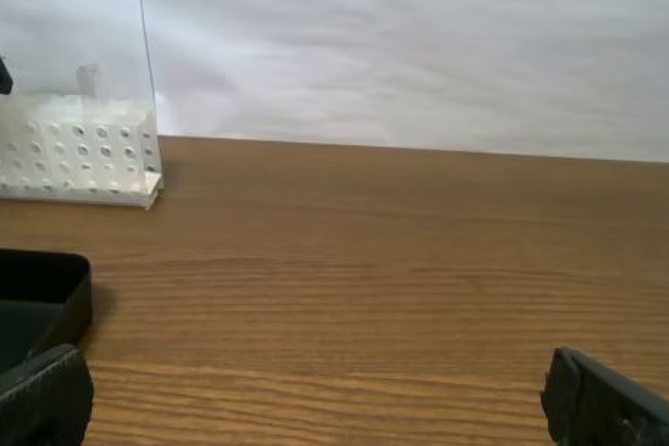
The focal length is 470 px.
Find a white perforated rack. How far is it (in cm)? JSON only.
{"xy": [48, 147], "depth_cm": 44.6}
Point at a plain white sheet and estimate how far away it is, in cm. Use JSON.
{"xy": [581, 62], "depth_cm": 57.0}
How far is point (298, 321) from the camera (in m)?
0.351
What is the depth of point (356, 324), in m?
0.351
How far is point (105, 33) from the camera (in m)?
0.561
